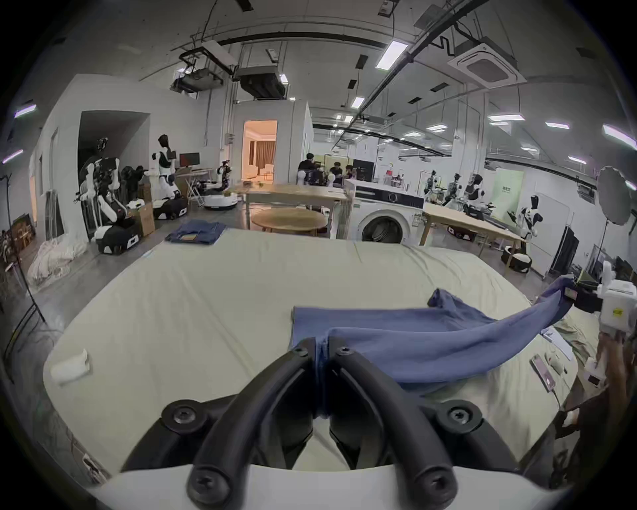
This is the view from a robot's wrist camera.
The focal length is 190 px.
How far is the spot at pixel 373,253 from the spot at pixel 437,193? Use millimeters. 6679
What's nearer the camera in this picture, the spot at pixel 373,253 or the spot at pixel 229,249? spot at pixel 229,249
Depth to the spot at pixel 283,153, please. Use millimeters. 5458
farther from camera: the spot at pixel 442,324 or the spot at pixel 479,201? spot at pixel 479,201
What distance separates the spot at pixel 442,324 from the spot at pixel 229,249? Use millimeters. 850
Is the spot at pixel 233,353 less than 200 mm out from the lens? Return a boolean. False
